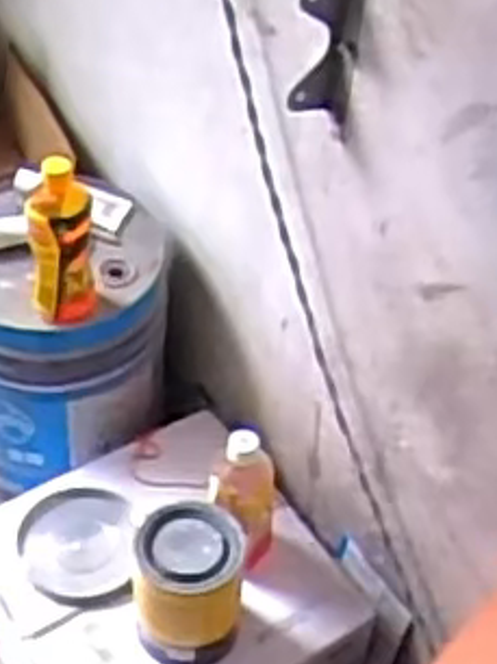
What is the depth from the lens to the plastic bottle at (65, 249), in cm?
135.5
